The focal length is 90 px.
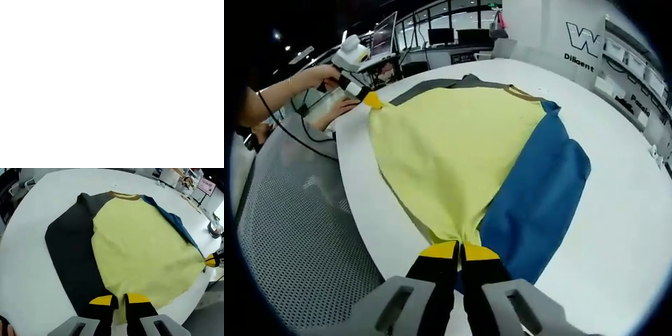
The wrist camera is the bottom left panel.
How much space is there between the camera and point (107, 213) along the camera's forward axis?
0.811 feet

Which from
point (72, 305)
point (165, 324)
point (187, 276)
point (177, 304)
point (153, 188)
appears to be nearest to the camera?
point (165, 324)

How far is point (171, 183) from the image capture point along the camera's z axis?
1005 millimetres

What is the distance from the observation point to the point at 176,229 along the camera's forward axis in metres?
0.288

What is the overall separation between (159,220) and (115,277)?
259mm

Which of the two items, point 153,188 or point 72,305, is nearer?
point 72,305

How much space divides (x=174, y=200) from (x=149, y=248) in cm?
69.5

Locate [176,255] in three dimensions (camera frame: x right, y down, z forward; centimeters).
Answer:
(17.7, 0.9, 21.6)

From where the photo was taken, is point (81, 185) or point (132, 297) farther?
point (81, 185)

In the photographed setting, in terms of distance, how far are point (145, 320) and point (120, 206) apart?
298 millimetres

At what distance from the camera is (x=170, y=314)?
0.452 feet

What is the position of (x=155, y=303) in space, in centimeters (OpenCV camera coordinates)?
(7.5, 9.0, 13.5)

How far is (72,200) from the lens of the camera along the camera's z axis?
0.263m

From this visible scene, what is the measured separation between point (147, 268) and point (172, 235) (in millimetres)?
181

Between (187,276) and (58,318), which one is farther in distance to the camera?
(187,276)

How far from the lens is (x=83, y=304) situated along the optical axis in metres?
0.127

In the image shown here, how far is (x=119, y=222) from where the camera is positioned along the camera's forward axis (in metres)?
0.235

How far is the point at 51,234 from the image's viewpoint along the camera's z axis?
0.174 m

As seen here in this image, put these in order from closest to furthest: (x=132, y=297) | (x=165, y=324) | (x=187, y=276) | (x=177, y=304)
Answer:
(x=165, y=324) < (x=132, y=297) < (x=177, y=304) < (x=187, y=276)

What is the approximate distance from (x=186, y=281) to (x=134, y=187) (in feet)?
1.803

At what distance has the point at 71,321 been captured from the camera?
2.04 inches

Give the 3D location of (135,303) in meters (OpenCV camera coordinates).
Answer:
(0.022, 0.049, 0.079)

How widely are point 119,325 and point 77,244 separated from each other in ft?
0.540
